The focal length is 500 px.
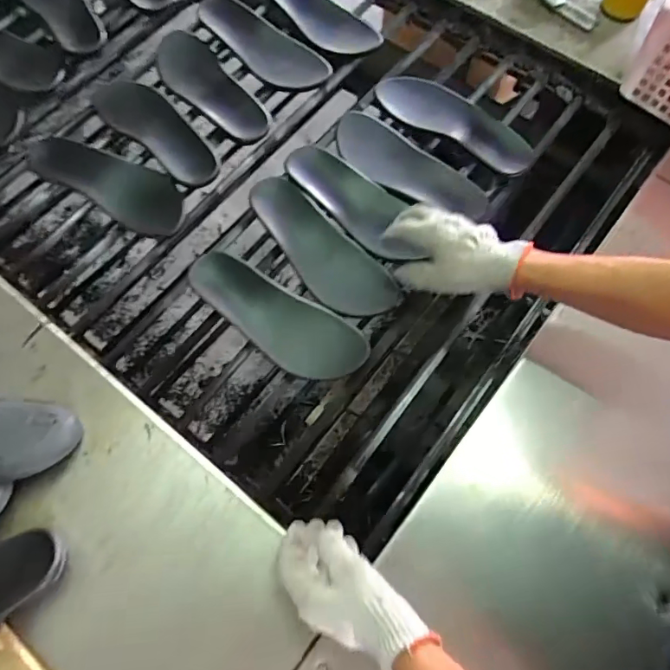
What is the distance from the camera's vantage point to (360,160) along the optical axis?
2.281ft

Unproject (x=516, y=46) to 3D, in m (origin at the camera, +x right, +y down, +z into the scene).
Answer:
(0.290, -0.462, 0.805)

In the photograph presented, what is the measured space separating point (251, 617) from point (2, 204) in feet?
2.369

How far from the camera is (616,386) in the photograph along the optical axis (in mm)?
588

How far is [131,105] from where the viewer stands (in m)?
0.753

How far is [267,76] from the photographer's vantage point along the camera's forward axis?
2.729ft

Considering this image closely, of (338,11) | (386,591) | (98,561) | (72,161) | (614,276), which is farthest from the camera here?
(338,11)

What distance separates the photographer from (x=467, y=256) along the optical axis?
518mm

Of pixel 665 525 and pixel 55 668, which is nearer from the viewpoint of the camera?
pixel 55 668

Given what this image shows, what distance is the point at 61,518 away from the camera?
1.726ft

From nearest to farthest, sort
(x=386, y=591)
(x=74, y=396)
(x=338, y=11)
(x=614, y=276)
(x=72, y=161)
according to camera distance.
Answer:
(x=386, y=591)
(x=614, y=276)
(x=74, y=396)
(x=72, y=161)
(x=338, y=11)

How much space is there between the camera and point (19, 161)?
0.756 meters

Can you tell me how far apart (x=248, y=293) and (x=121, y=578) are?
1.120ft

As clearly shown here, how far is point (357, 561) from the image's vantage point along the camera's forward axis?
1.428ft

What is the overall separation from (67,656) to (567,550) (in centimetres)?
69.0

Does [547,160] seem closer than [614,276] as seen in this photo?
No

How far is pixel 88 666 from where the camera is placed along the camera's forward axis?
488 millimetres

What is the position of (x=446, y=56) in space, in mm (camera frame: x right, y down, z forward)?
(204, -510, 921)

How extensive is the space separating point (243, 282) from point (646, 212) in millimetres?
537

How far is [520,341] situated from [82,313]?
46.04 inches

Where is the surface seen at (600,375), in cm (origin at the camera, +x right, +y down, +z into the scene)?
(31.2, 4.7, 59.1)

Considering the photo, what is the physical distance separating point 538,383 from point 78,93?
0.793 metres

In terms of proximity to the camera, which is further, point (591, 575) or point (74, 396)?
point (591, 575)
